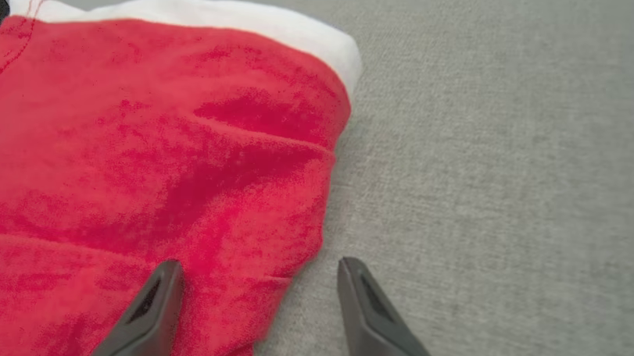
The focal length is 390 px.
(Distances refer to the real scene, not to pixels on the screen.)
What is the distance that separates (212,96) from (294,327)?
0.074 metres

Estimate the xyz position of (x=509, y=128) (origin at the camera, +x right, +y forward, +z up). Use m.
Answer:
(0.073, 0.166, 0.018)

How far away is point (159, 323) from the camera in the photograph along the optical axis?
77 mm

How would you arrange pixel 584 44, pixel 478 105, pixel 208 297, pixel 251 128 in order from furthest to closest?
1. pixel 584 44
2. pixel 478 105
3. pixel 251 128
4. pixel 208 297

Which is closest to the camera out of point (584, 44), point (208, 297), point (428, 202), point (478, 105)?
point (208, 297)

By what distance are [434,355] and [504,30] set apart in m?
0.192

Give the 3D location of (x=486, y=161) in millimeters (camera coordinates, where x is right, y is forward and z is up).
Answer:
(61, 153, 5)

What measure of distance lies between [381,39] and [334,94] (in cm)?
12.6

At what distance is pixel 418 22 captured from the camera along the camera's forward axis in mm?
254

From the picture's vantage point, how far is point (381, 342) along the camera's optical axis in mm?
78

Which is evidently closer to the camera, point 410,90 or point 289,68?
point 289,68

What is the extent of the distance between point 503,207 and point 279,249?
7.7 cm

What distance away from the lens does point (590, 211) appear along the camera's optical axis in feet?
0.435

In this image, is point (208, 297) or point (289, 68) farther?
point (289, 68)

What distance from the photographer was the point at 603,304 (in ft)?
0.358

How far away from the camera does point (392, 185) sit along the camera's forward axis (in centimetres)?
14.8

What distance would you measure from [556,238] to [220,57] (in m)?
0.118

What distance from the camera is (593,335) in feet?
0.340

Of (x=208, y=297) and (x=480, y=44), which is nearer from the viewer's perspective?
(x=208, y=297)

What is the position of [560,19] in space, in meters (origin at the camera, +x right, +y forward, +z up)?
(0.127, 0.237, 0.083)

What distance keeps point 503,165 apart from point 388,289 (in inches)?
2.65

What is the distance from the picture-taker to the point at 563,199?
13.7 cm

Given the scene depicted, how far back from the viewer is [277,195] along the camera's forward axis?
0.380 feet
